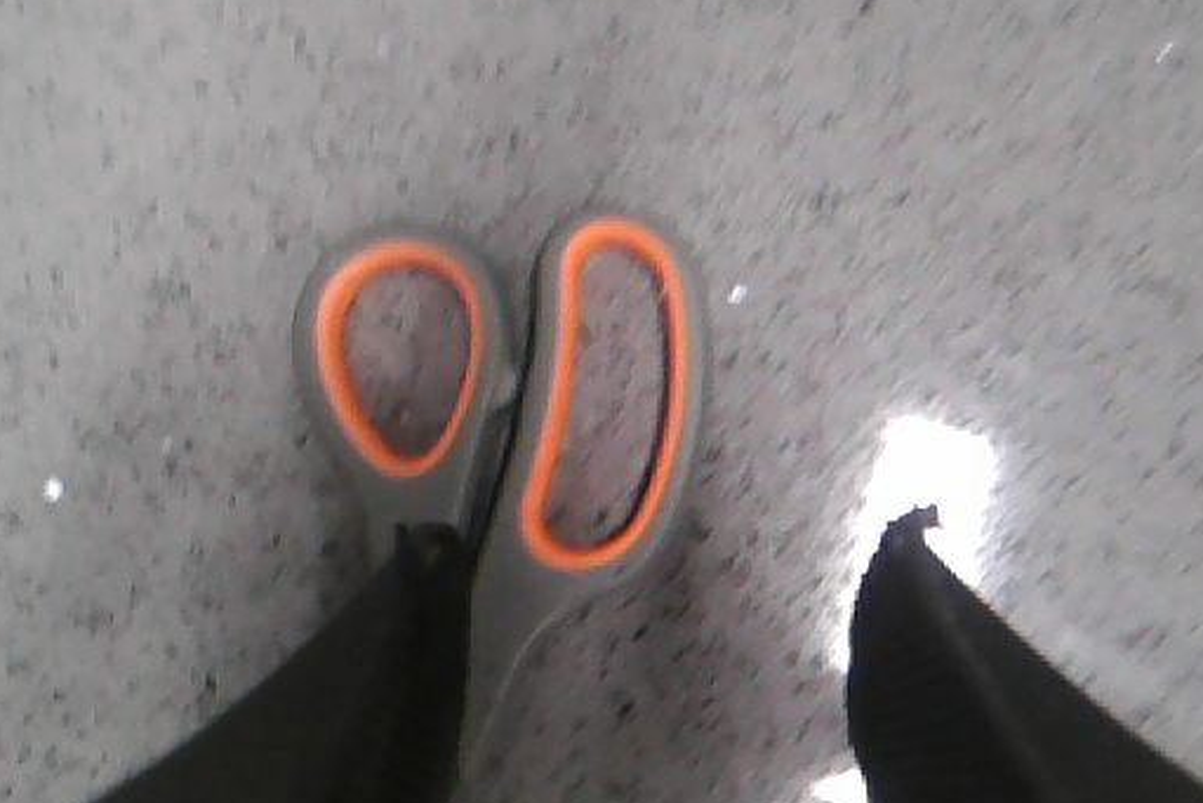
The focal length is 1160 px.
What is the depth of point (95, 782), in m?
0.207
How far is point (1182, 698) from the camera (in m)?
0.211
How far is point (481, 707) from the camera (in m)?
0.201
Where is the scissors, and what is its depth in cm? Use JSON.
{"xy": [483, 481], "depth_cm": 21.5}
